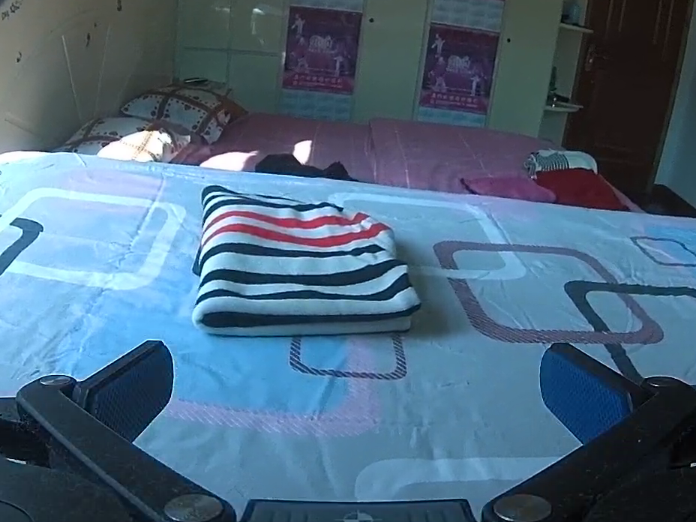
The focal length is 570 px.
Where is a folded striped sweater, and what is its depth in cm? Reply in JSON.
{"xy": [298, 269], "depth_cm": 56.9}
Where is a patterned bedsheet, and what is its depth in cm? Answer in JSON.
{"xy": [509, 391], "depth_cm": 48.8}
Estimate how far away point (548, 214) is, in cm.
93.7
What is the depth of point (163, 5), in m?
2.505
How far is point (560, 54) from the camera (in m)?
3.389
